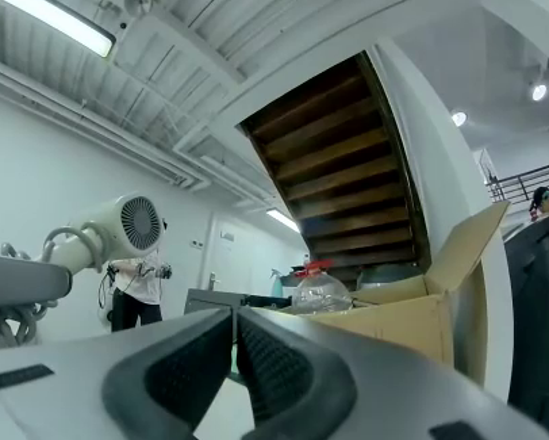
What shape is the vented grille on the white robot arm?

Round

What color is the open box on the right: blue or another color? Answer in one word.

Brown

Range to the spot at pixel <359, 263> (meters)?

2.55 meters

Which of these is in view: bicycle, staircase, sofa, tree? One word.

Staircase

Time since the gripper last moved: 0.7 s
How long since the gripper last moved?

0.7 s

